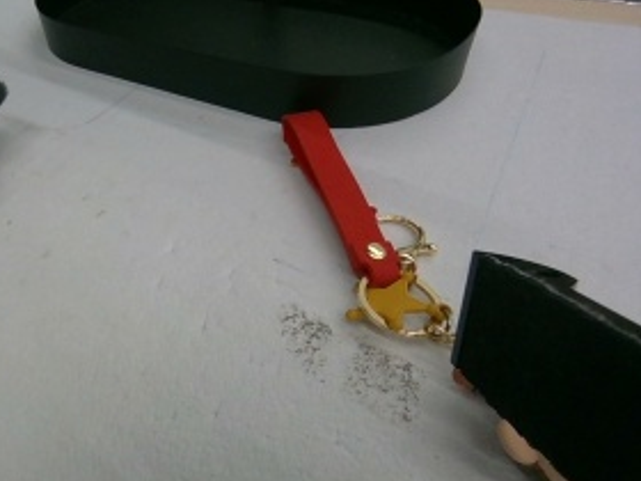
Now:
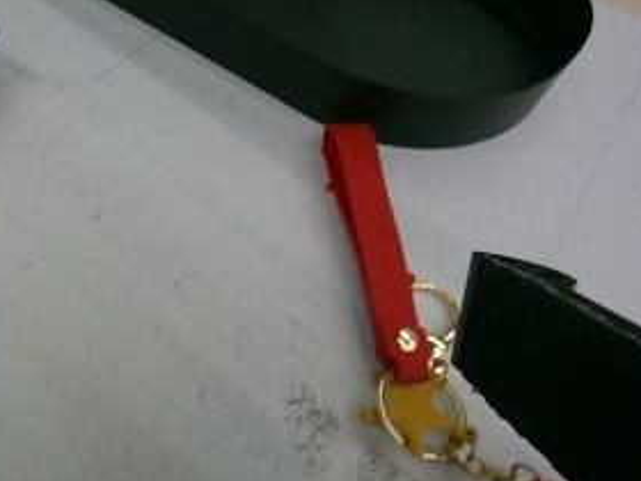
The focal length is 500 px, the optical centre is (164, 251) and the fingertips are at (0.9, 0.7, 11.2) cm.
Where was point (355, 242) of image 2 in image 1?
[320, 193]
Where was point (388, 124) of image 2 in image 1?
[337, 110]
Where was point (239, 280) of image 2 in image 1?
[226, 239]
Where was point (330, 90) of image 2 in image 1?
[281, 91]
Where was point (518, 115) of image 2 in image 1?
[446, 88]
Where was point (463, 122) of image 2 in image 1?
[397, 94]
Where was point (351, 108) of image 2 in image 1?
[302, 105]
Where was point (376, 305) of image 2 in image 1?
[344, 231]
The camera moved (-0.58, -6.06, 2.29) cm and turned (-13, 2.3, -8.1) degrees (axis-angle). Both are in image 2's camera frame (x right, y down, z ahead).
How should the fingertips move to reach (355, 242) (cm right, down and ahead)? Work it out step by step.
Match in image 1: (320, 193)
Lens distortion: small
Corrected for the turn = (320, 193) rotated by (13, -2.3, 8.1) degrees = (320, 97)
Disparity in y = 97 - 242 = -145 px
Pixels from centre = 97 - 251 = -154 px
Depth = (focal length × move down - pixels from centre × move ahead) / disparity = (500 × (-6.06) - (-154) × 2.29) / (-145) = (-3030 - (-352.66)) / (-145) = -2677.34 / (-145) = 18.5 cm
Right of the camera = (x - centre x) × depth / focal length = (355 - 164) × 18.5 / 500 = 7.1 cm
Down from the camera = (y - centre y) × depth / focal length = (242 - 251) × 18.5 / 500 = -0.3 cm
Offset = (right, down, depth) - fingertips = (7.1, -0.3, 18.5) - (0.9, 0.7, 11.2) = (6.2, -1.0, 7.3) cm
Between the fingers? no
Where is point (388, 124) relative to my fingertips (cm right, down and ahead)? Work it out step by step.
Match in image 1: (337, 110)
Lens distortion: small
Corrected for the turn = (337, 110) rotated by (13, -2.3, 8.1) degrees = (357, 8)
Disparity in y = 8 - 124 = -116 px
Pixels from centre = 8 - 251 = -243 px
Depth = (focal length × move down - pixels from centre × move ahead) / disparity = (500 × (-6.06) - (-243) × 2.29) / (-116) = (-3030 - (-556.47)) / (-116) = -2473.53 / (-116) = 21.3 cm
Right of the camera = (x - centre x) × depth / focal length = (388 - 164) × 21.3 / 500 = 9.5 cm
Down from the camera = (y - centre y) × depth / focal length = (124 - 251) × 21.3 / 500 = -5.4 cm
Offset = (right, down, depth) - fingertips = (9.5, -5.4, 21.3) - (0.9, 0.7, 11.2) = (8.6, -6.1, 10.1) cm
Between the fingers? no
